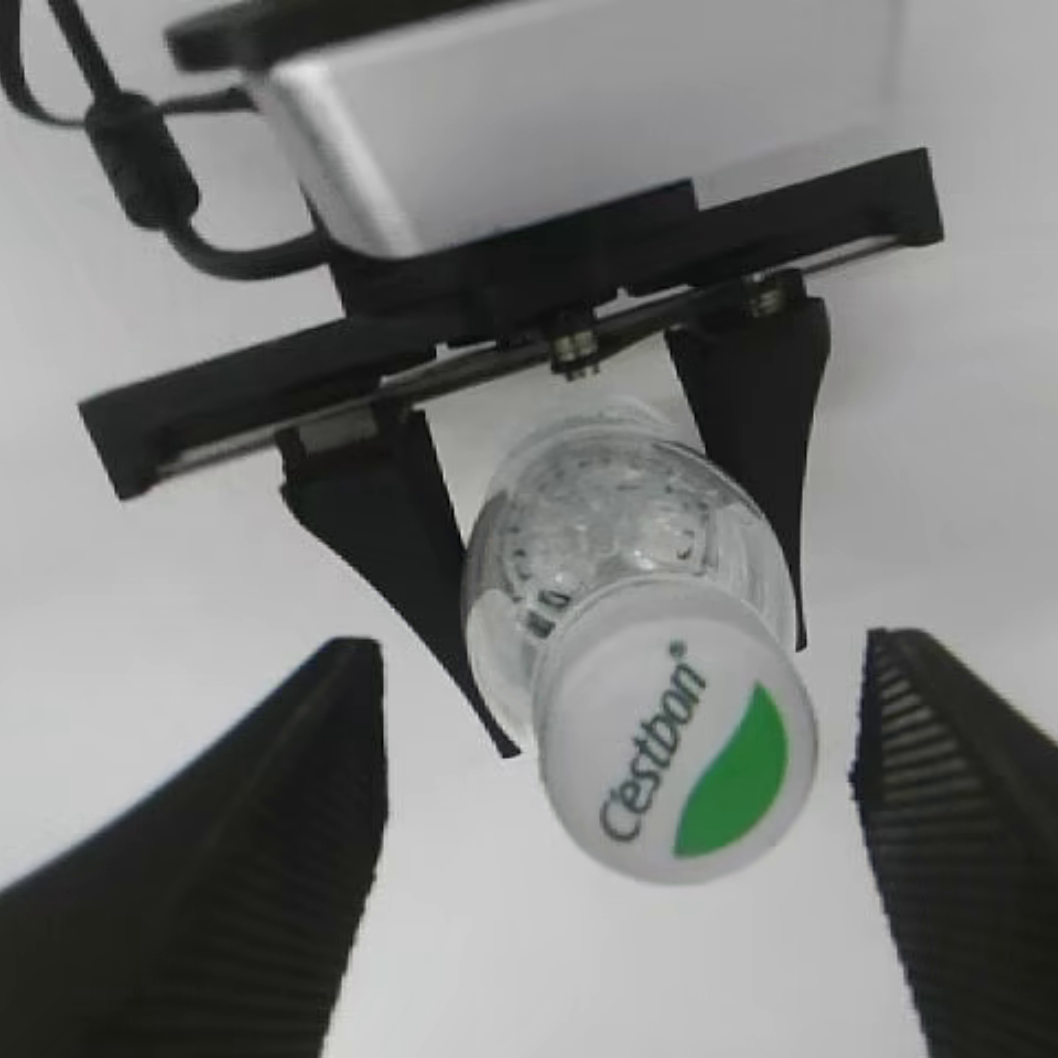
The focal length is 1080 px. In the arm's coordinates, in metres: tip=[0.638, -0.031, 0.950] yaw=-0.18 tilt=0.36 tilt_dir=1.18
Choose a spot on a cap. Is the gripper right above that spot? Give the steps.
Cap: pixel (679, 752)
Where the gripper would land: (630, 715)
Offset right in the picture ≈ 0.006 m
Offset up in the picture ≈ -0.003 m
Picture right, in the arm's axes = (cos(yaw), sin(yaw)) = (cos(-0.18), sin(-0.18)) = (0.984, -0.179)
Picture up, in the arm's axes = (-sin(yaw), cos(yaw)) = (0.179, 0.984)
Move = offset right × picture right + offset up × picture up = 0.006 × (0.984, -0.179) + (-0.003) × (0.179, 0.984) = (0.005, -0.004) m
Target = tip + move = (0.638, -0.031) + (0.005, -0.004) = (0.643, -0.035) m
Distance to move = √(0.005² + (-0.004)²) = 0.006 m
Lined up (within 0.02 m)? 0.006 < 0.02, so yes
